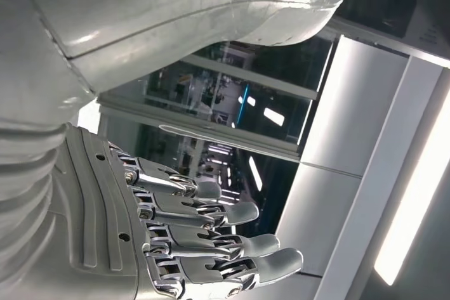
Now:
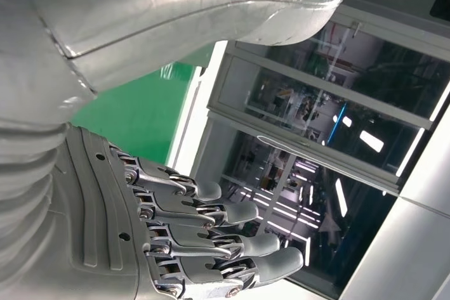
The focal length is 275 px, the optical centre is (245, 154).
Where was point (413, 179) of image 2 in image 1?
[309, 145]
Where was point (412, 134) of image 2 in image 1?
[306, 105]
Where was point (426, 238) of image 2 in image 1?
[327, 193]
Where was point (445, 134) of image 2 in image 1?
[329, 102]
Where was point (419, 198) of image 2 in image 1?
[315, 161]
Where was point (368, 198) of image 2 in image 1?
[278, 169]
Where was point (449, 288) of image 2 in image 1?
[349, 231]
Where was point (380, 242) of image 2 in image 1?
[292, 206]
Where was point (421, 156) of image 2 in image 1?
[314, 124]
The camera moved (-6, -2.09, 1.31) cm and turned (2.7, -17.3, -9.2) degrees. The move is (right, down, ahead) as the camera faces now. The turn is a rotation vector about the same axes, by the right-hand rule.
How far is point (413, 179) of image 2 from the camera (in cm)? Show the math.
Same point in image 1: (309, 145)
Lens distortion: small
Without the rotation = (309, 145) rotated by (-2.7, 17.3, 9.2) degrees = (406, 177)
Disparity in x = 406 − 413 = -7 px, too small to triangulate
Depth by eye ≈ 245.5 cm
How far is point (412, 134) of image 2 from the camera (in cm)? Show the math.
Same point in image 1: (306, 105)
Lens distortion: small
Without the rotation = (306, 105) rotated by (-2.7, 17.3, 9.2) degrees = (409, 132)
Disparity in x = 409 − 412 = -3 px, too small to triangulate
Depth by eye ≈ 266.8 cm
